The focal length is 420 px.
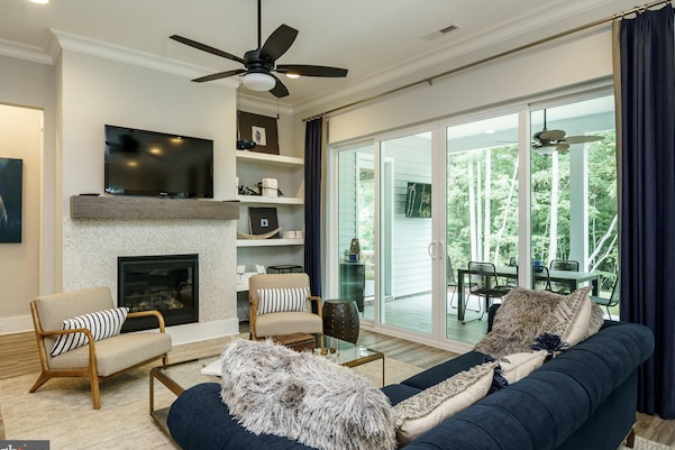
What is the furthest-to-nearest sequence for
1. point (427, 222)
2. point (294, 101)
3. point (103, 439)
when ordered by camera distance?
point (294, 101) → point (427, 222) → point (103, 439)

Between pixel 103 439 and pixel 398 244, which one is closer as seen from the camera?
pixel 103 439

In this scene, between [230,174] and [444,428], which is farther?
[230,174]

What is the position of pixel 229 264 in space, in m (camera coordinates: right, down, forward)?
(-1.28, 0.47, 4.97)

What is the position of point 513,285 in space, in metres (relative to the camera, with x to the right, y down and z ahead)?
(1.63, 0.56, 3.92)

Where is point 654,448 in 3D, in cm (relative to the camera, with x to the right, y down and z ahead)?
(179, 126, 240)

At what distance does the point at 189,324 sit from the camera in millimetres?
4629

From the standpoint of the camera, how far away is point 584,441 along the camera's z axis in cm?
165

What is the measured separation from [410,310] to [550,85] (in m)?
2.66

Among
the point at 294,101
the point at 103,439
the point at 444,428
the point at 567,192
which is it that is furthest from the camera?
the point at 294,101

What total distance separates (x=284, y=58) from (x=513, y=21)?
2.24 meters

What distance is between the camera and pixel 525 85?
3.65 meters

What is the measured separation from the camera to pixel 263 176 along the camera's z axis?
19.6 ft

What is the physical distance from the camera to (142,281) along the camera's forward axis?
438 centimetres

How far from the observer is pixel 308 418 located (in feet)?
3.67

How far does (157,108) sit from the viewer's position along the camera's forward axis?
4.48m

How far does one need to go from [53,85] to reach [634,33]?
5.24 m

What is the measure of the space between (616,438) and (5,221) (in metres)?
6.10

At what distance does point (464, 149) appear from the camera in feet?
14.0

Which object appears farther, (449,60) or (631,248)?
(449,60)

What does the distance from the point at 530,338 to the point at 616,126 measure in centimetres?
171

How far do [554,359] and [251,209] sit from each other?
457cm

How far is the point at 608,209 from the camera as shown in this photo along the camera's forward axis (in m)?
3.34
